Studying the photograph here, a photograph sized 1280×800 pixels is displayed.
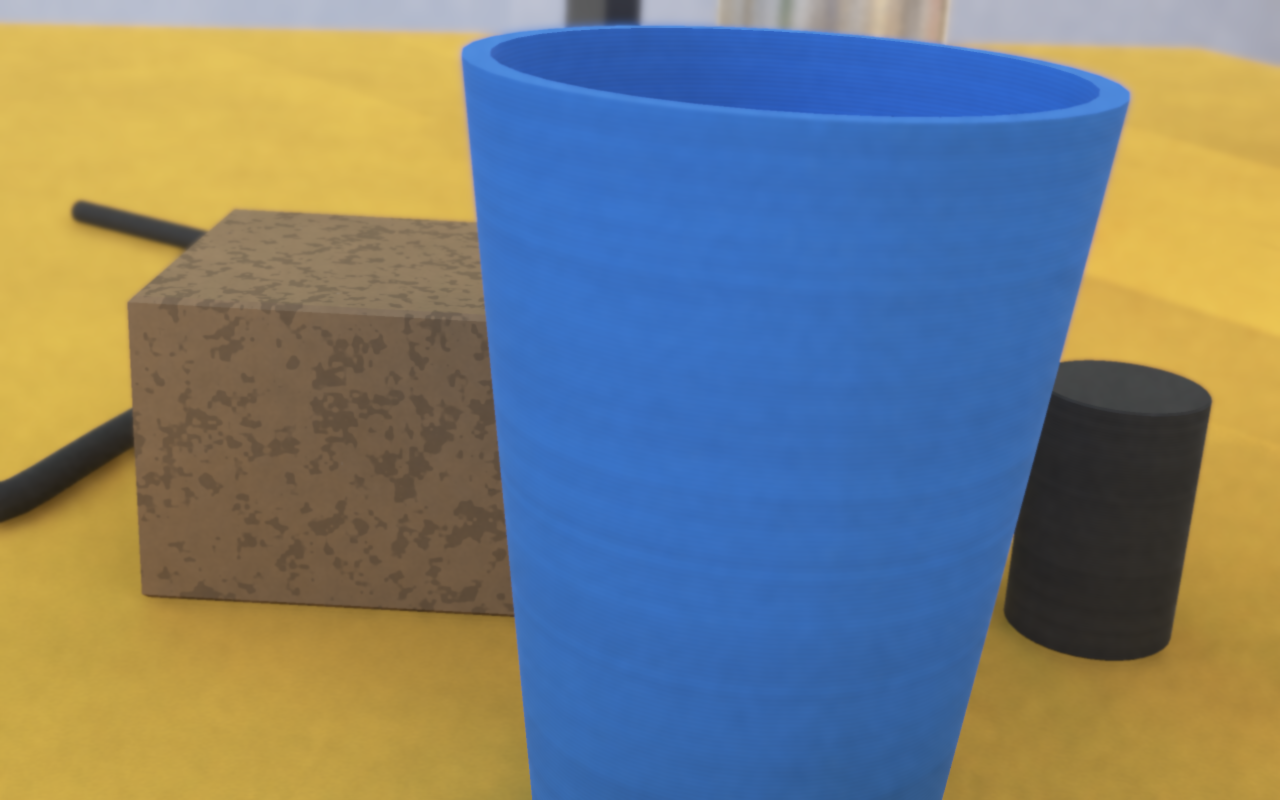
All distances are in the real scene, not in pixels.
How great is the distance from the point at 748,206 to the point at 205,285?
0.120 metres

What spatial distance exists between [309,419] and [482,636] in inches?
1.59

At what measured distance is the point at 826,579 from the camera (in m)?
0.159

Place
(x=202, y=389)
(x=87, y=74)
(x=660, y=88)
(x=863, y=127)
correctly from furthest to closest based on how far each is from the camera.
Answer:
(x=87, y=74)
(x=202, y=389)
(x=660, y=88)
(x=863, y=127)

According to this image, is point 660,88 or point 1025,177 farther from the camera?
point 660,88

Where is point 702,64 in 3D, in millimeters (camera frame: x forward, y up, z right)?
(201, 41, 8)

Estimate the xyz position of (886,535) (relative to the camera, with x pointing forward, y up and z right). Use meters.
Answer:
(0.159, -0.013, 0.024)

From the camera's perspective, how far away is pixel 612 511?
16.1 cm

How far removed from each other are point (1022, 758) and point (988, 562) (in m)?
0.057

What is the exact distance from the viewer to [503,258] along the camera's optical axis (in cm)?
16.3

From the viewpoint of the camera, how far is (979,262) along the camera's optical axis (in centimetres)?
14.9

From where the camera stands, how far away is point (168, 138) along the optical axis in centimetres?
59.0

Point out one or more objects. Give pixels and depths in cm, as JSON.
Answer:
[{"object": "cylinder", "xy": [1108, 511], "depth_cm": 23.7}]

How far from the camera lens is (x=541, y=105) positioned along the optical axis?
0.491 feet

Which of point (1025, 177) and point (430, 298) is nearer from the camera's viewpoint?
point (1025, 177)

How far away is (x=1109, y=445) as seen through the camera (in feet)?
0.768

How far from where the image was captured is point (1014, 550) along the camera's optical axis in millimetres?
252
